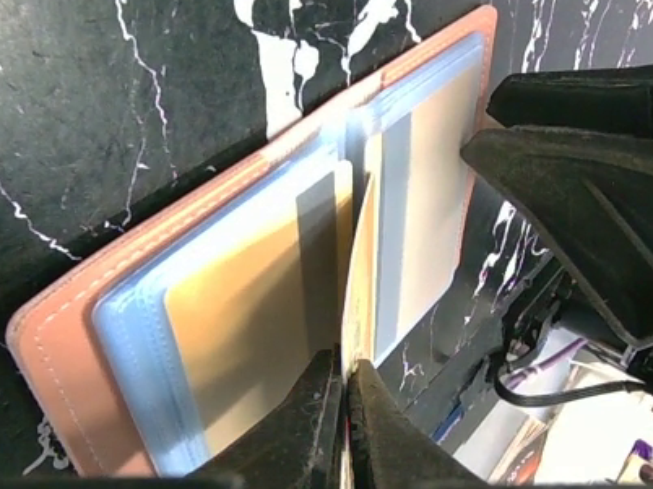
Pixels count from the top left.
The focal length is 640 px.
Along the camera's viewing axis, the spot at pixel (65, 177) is 10 centimetres out.
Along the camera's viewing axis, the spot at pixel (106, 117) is 10 centimetres out.
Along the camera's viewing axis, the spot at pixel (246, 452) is 9 centimetres out.
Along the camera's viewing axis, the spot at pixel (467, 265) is 28 centimetres out.
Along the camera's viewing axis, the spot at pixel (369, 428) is 10 centimetres out.
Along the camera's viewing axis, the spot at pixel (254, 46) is 12 centimetres out.
